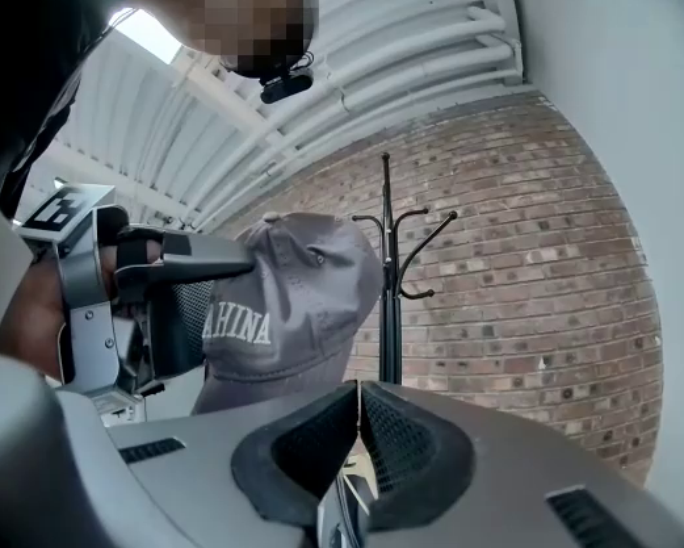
Operator: At which pixel can you see the cap, and how far away, in meters? Write "not visible" for anything that's not in the picture.
Robot: (297, 306), 0.15 meters
Operator: The point at (297, 330) closer than 0.2 meters to the lens?
Robot: yep
Operator: Need the farther of the point at (288, 200) and the stand from the camera. Write "not visible" for anything that's not in the picture.
Robot: the point at (288, 200)
